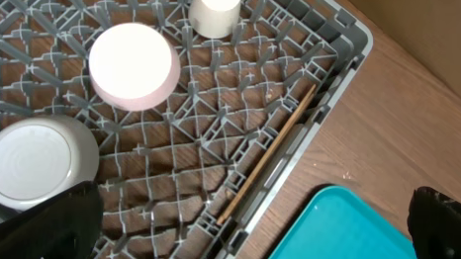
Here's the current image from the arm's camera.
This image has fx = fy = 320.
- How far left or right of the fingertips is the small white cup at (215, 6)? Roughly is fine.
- left 54 mm
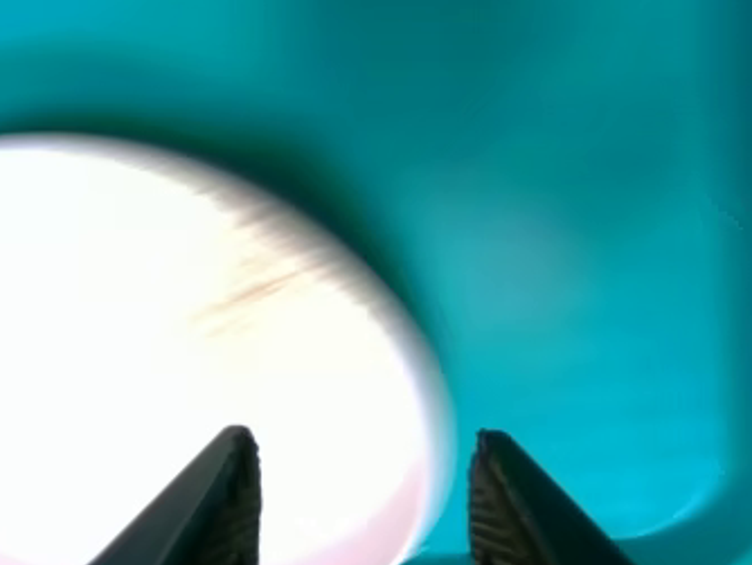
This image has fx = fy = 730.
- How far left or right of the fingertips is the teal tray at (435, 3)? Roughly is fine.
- right 16 mm
